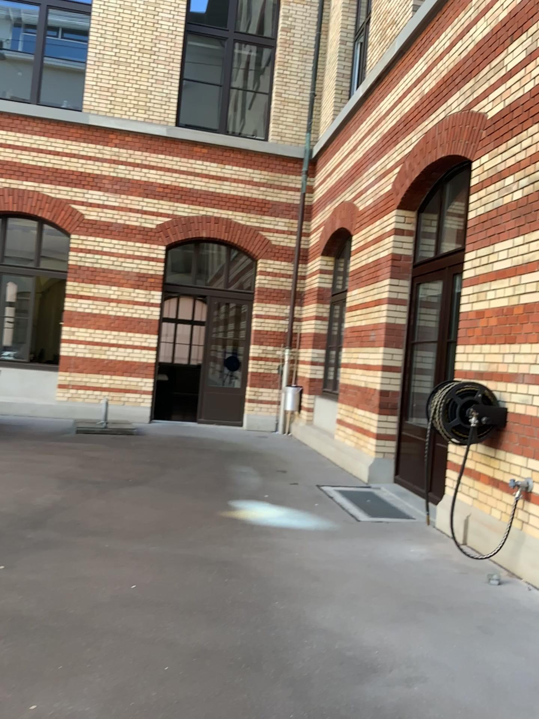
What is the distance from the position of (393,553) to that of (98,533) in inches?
82.2

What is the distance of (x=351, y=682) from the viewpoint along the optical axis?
2545 mm

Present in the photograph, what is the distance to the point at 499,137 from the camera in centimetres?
473

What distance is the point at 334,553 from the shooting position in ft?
13.7

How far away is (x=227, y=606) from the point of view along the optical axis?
3.19 metres

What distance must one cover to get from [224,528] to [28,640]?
6.67 feet

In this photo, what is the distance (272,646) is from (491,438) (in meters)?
2.50

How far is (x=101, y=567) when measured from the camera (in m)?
3.64

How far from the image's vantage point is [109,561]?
147 inches

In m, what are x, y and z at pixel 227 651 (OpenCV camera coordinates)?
(-0.20, 1.33, 2.73)

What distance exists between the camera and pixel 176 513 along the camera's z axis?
4863 mm

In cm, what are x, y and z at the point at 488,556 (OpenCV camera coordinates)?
(153, 140, 423)

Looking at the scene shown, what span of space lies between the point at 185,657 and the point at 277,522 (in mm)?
2263

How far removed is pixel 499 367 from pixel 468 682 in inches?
97.6

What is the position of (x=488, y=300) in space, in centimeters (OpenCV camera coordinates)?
(168, -44, 465)

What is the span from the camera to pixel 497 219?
15.2ft

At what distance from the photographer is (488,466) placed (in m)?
4.53
